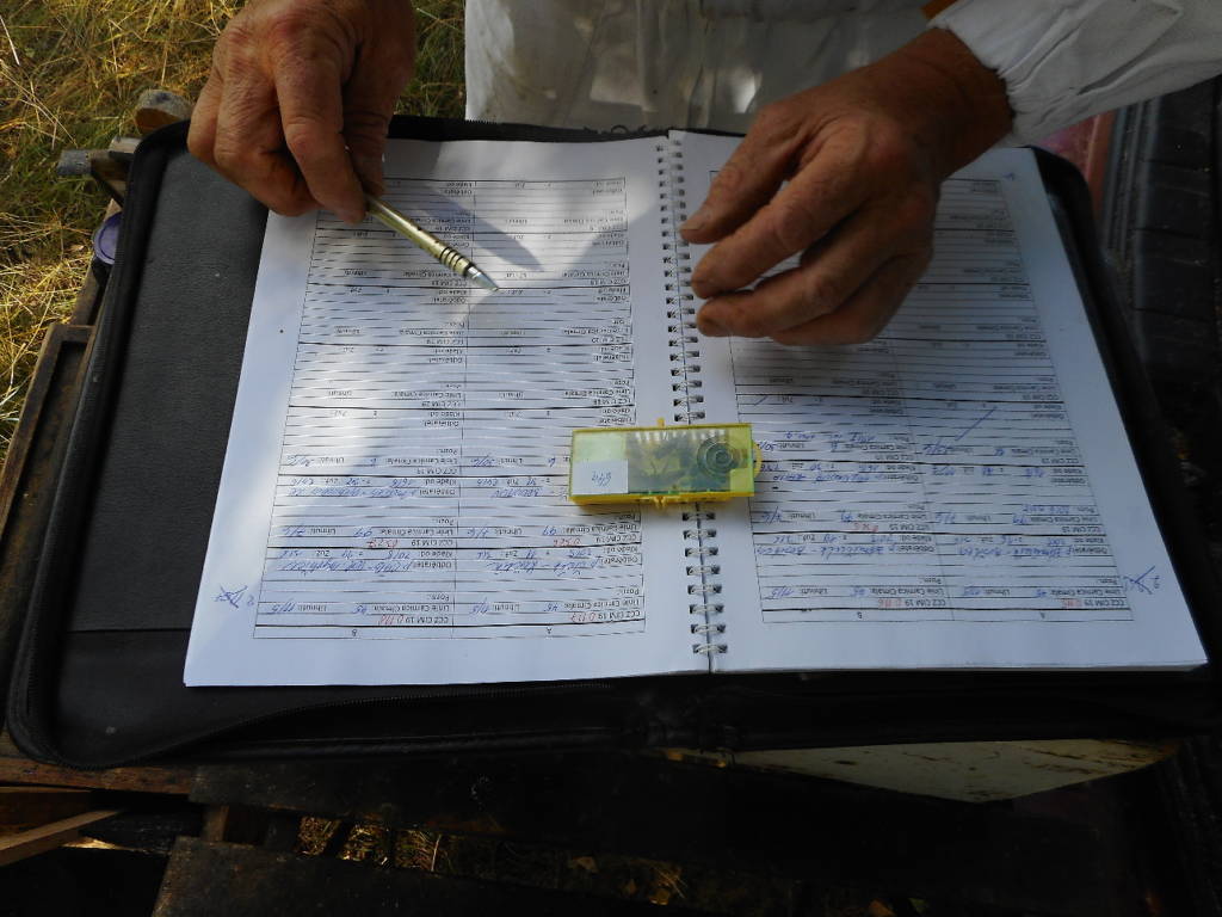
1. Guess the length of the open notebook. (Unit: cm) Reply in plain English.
Lengthwise, the open notebook comes in at around 42.4 cm.
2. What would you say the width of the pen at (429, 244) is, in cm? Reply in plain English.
To fit around the pen at (429, 244), the fingers should spread 0.9 cm.
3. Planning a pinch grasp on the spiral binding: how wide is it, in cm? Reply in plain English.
Side to side, the width of the spiral binding is about 1.5 cm.
